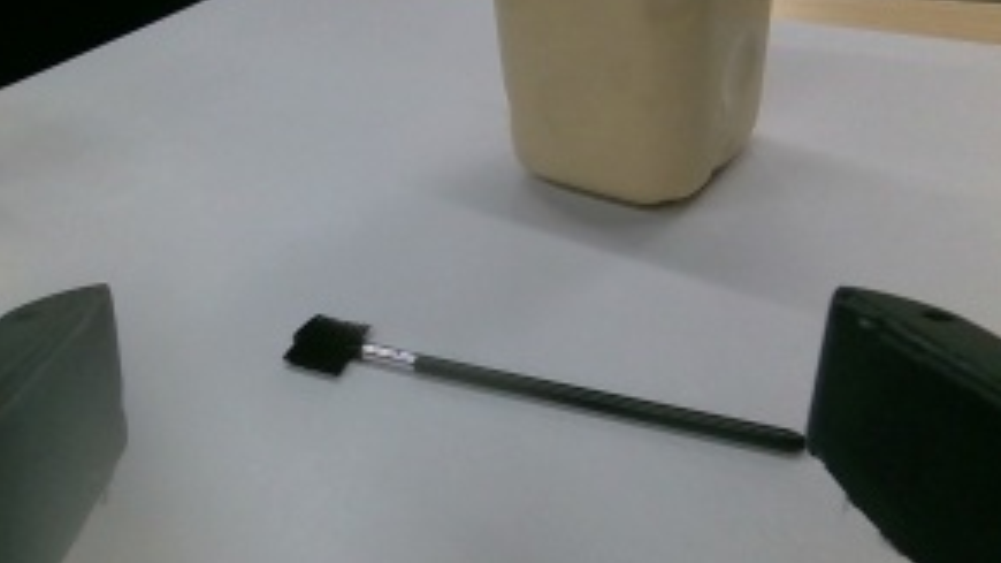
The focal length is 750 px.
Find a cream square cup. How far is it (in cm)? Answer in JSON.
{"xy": [636, 18], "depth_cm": 24.1}
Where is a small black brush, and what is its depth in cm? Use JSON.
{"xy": [529, 381], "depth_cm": 22.9}
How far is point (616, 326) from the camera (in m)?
0.25
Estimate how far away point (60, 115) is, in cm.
49.9
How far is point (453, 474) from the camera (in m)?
0.21
